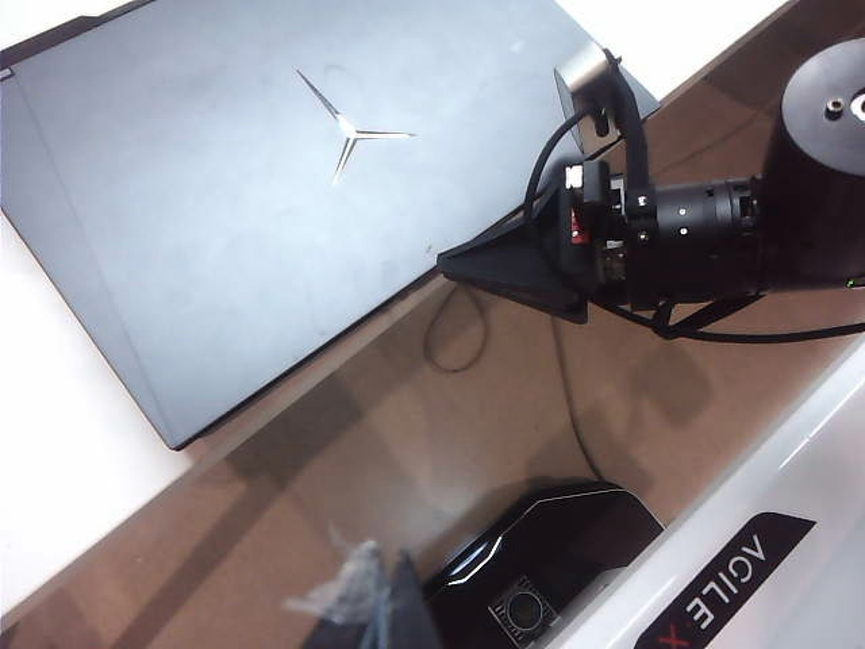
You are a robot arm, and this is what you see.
**Am I to the right of the lid seen at (242, 231), meaning I should slide left? Write 1 for yes and 0 for no.**
1

**Give the along-axis distance from the fingertip plane to the lid seen at (242, 231). Give it in mm.**
264 millimetres

